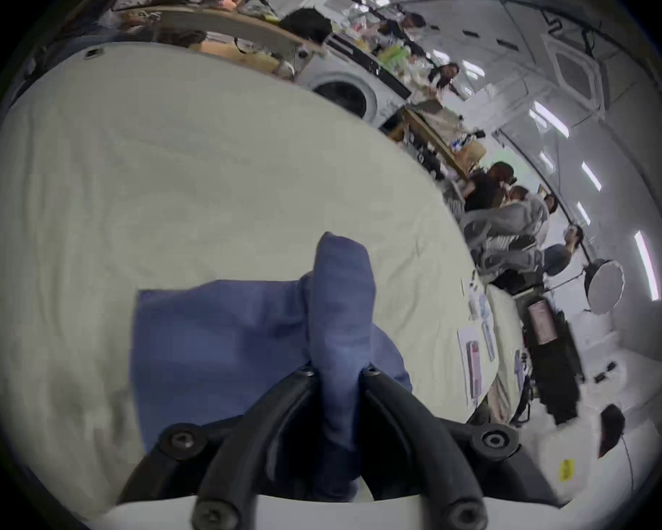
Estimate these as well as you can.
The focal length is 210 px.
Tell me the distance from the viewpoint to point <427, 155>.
346.3 cm
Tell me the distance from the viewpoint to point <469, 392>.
37.8 cm
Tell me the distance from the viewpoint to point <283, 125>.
37.7 cm
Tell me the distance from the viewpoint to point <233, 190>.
23.7 cm
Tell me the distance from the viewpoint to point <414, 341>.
32.8 cm
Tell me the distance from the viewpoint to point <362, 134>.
65.8 cm
